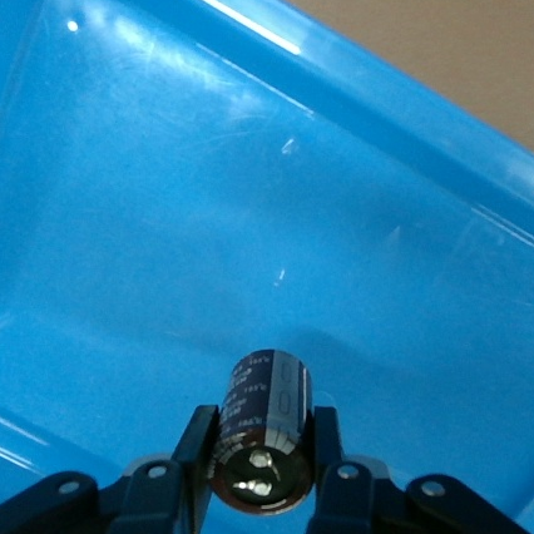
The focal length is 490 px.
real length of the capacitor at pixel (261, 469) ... 0.051 m
